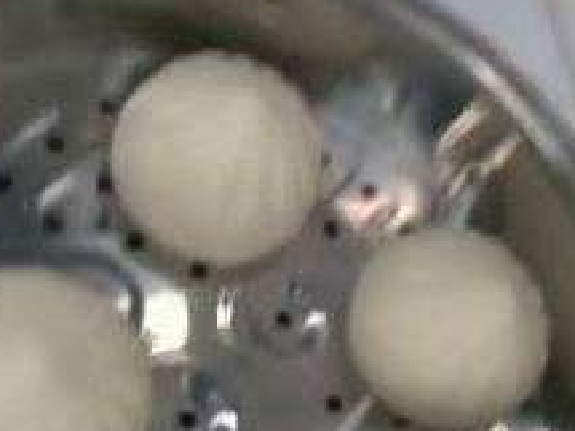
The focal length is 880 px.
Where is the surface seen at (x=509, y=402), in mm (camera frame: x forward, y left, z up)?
(297, -77, -65)

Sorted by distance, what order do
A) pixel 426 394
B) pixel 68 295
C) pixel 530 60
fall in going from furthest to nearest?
pixel 530 60
pixel 426 394
pixel 68 295

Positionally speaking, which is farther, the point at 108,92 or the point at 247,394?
the point at 108,92

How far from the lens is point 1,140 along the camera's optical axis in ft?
1.06

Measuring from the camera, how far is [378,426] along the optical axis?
31.1cm

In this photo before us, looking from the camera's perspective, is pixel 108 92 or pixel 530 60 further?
pixel 530 60

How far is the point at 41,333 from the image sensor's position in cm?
24.4

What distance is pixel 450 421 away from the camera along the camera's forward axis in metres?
0.30

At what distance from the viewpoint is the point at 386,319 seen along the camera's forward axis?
294 millimetres

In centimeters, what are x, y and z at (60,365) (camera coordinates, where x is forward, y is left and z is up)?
(24.2, 6.1, -4.1)

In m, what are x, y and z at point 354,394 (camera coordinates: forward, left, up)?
(0.315, -0.025, -0.065)

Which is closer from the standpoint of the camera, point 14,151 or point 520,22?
point 14,151

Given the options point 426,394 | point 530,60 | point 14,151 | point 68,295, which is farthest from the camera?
point 530,60

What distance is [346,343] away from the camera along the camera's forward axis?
0.32m

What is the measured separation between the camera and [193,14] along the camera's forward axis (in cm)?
33.4

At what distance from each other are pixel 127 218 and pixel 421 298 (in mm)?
110

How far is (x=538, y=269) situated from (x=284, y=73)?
12.3 cm

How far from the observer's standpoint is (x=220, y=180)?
298 mm

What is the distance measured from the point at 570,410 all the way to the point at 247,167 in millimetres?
144

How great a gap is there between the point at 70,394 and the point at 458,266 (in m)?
0.13

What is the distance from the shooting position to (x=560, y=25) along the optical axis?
0.66 metres

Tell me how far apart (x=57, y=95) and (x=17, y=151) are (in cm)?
2.8

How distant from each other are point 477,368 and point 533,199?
0.07 metres
